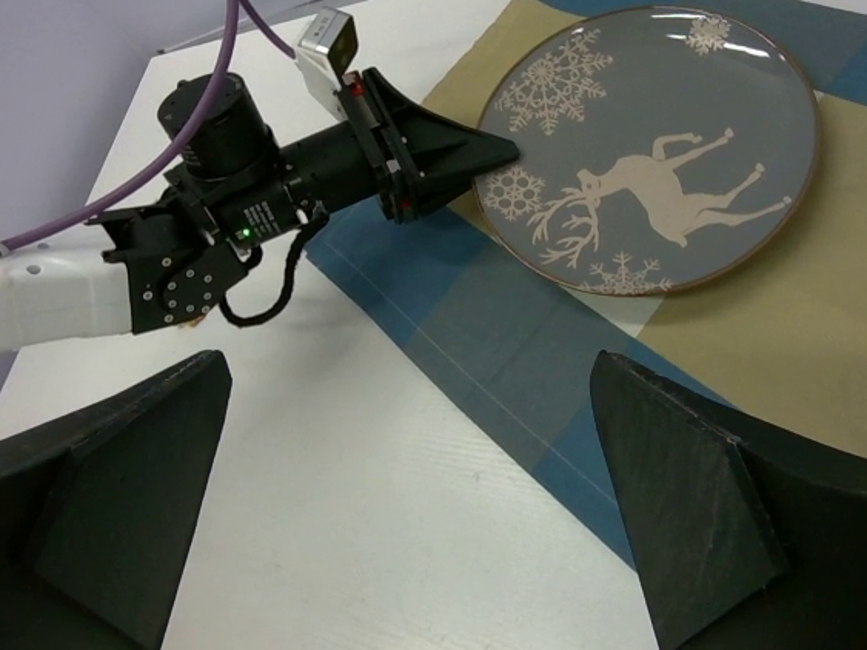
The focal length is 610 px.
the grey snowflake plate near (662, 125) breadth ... 19 centimeters
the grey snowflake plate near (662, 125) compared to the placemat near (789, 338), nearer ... the placemat
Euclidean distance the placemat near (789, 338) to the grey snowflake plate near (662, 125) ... 16 centimeters
